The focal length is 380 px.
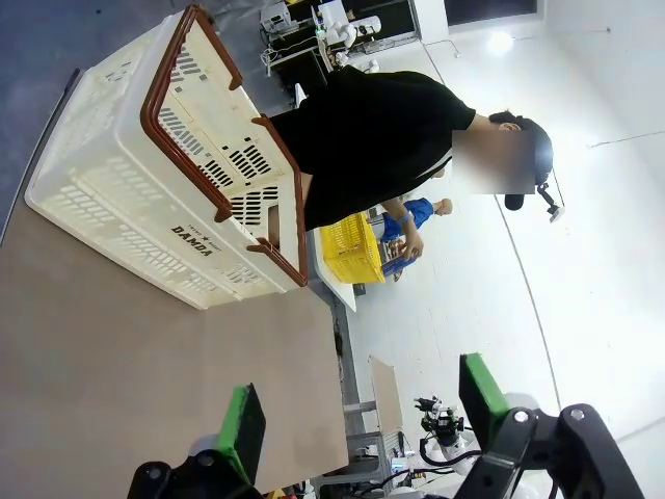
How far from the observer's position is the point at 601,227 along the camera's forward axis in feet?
13.355

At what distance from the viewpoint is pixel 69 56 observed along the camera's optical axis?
1.250 metres

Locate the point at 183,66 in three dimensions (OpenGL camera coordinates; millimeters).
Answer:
(-216, 272, -462)

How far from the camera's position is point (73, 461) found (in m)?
0.296

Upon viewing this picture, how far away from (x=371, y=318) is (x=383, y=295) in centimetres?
36.4

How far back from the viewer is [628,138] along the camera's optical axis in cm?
411.1

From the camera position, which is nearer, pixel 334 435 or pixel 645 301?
pixel 334 435

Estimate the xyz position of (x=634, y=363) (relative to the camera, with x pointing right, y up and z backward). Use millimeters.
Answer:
(3623, -1298, -3358)

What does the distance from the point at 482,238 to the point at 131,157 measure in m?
5.089

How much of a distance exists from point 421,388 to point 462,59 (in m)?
5.314

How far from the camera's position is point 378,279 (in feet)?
5.622

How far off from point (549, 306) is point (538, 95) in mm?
3277

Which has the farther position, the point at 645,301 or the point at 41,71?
the point at 645,301

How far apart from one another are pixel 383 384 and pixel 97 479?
9.920 ft

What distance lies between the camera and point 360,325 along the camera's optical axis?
520.3cm

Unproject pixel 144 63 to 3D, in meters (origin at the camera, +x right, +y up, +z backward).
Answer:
(-0.196, 0.199, -0.320)

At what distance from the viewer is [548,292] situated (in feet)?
13.759

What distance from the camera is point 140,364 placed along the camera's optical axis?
459mm

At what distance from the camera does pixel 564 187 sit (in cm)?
443.2

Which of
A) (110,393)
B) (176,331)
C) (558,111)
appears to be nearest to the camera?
(110,393)

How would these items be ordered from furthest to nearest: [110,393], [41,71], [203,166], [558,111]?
[558,111] → [41,71] → [203,166] → [110,393]

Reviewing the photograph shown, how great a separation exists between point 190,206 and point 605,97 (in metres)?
6.384

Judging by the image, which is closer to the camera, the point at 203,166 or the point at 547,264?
the point at 203,166
